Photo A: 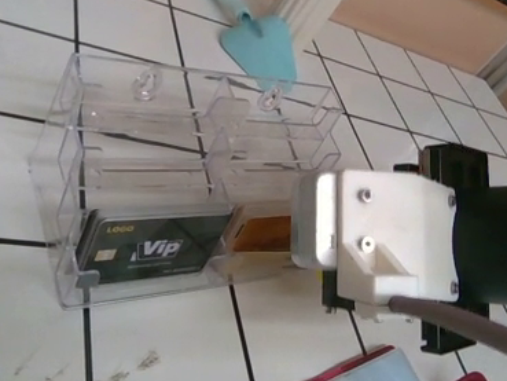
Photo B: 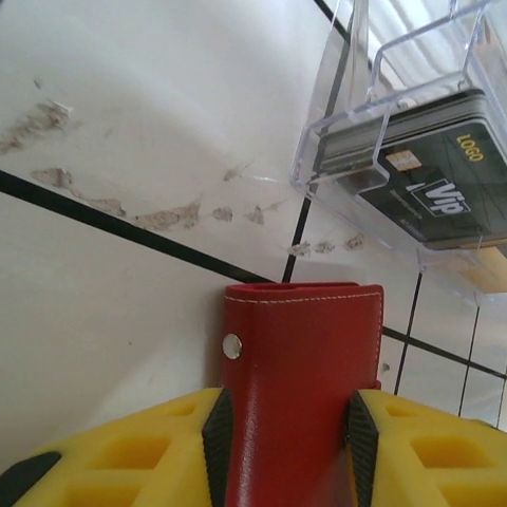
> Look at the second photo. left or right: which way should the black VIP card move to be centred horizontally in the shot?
left
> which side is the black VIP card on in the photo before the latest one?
left
